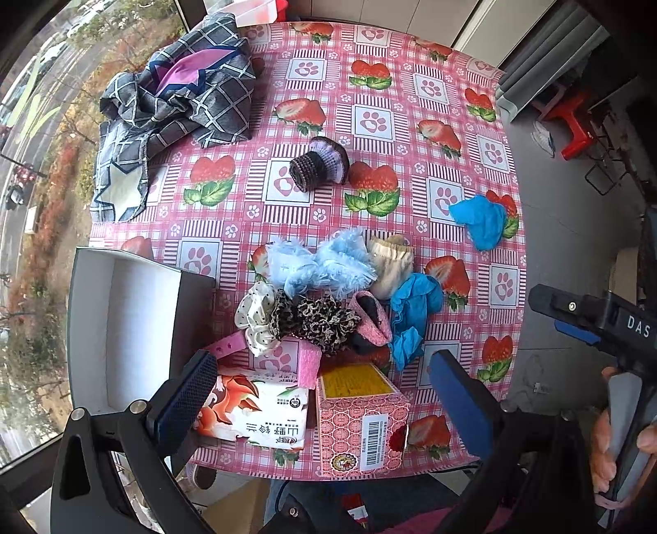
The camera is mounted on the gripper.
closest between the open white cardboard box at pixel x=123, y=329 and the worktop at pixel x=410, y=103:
open white cardboard box
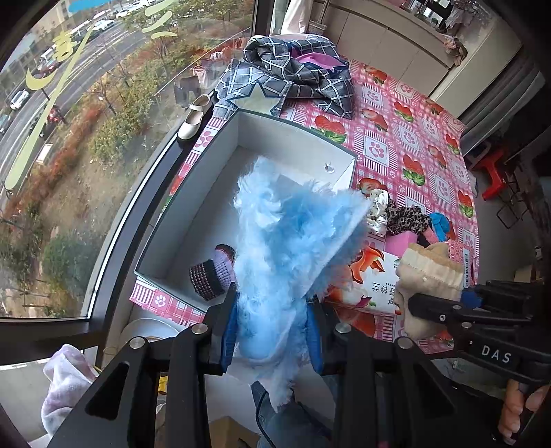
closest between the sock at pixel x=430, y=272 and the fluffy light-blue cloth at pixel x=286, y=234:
fluffy light-blue cloth
